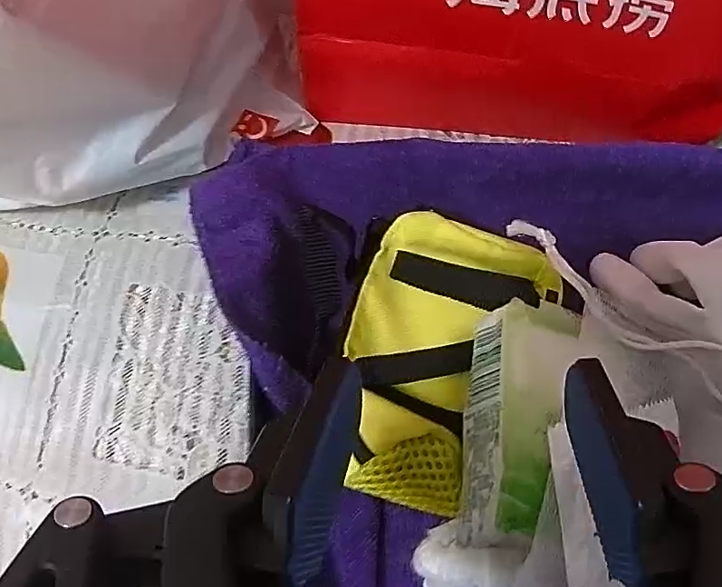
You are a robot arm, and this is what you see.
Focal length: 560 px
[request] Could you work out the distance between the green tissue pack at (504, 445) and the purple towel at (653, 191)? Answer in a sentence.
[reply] Measured point to point, the green tissue pack at (504, 445) and the purple towel at (653, 191) are 15.5 centimeters apart.
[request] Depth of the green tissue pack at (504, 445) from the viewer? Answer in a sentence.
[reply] The distance between the lens and the green tissue pack at (504, 445) is 14.1 centimeters.
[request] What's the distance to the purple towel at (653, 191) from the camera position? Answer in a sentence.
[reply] The purple towel at (653, 191) has a depth from the camera of 22.7 centimeters.
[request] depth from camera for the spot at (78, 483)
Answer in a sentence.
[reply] The spot at (78, 483) has a depth from the camera of 18.9 centimeters.
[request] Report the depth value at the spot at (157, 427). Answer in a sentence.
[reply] Seen from the camera, the spot at (157, 427) lies at a depth of 20.1 centimeters.
